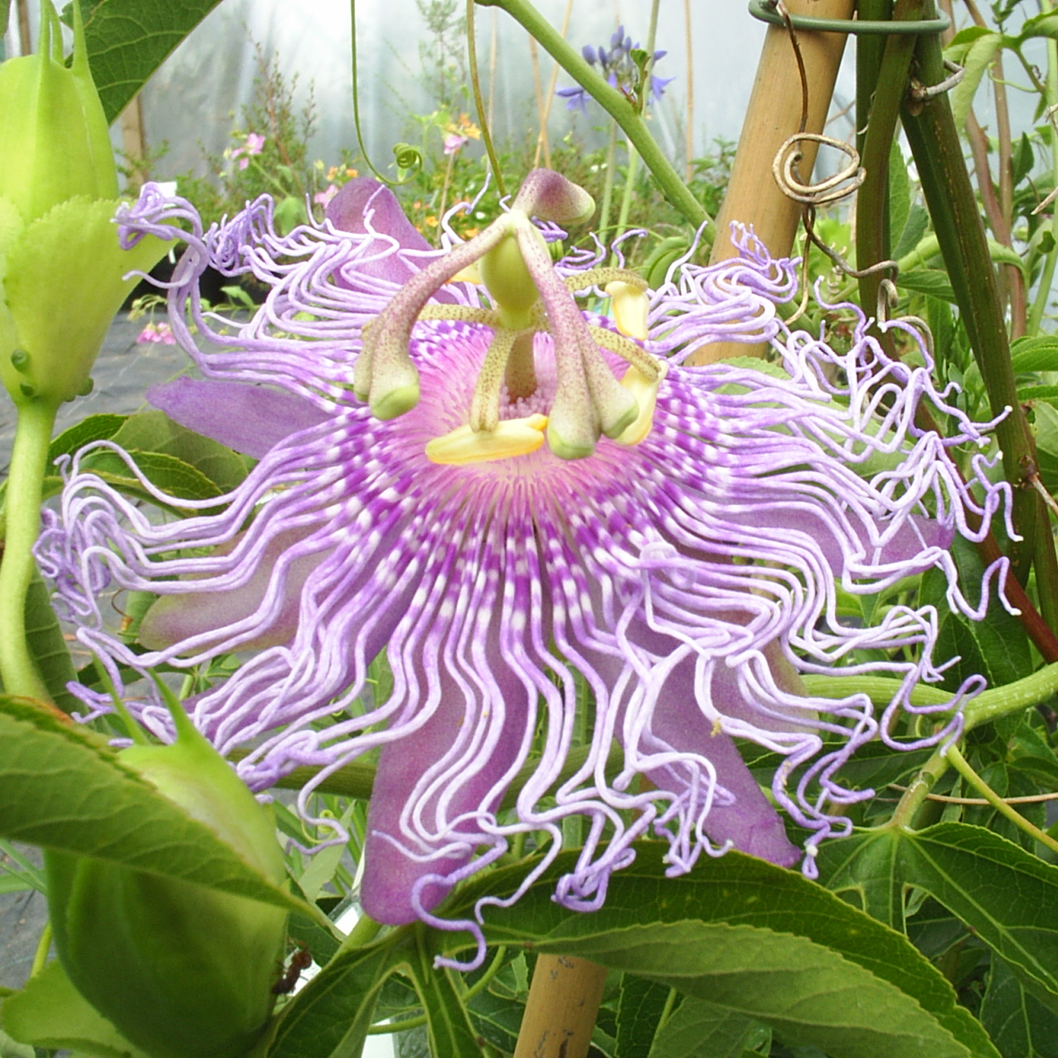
Question: Depth to the vine stem near (21, 546), please.
Answer: 198 mm or so.

Question: Say the depth of the spot at pixel (773, 479).
Answer: Maybe 219 mm.

Question: Estimate how far the flower center near (512, 336) lies from the spot at pixel (781, 150) in the physical scene.
Answer: Straight line: 48 mm.

